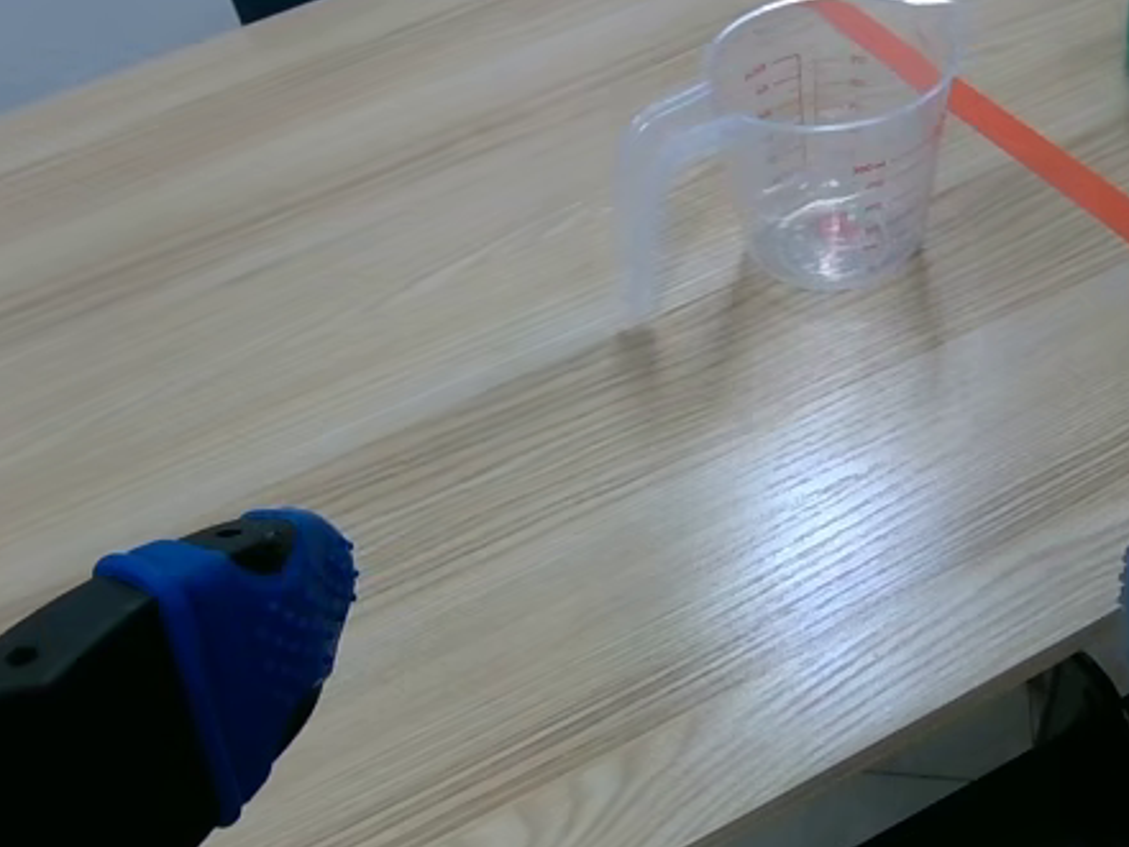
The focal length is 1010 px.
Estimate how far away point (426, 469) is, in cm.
38.1
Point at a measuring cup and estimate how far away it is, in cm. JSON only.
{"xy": [823, 136], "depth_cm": 33.9}
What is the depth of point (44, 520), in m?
0.391
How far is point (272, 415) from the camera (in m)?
0.410
